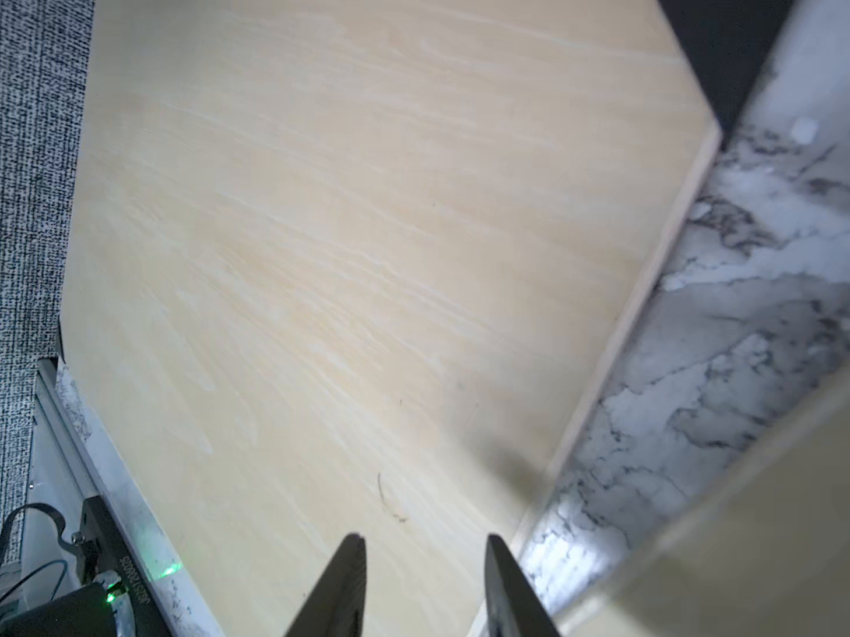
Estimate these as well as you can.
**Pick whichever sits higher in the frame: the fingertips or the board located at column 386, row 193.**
In the frame, the board located at column 386, row 193 appears higher than the fingertips.

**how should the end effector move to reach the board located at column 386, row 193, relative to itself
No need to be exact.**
The move is 2 centimetres left, 7 centimetres up and 10 centimetres forward.

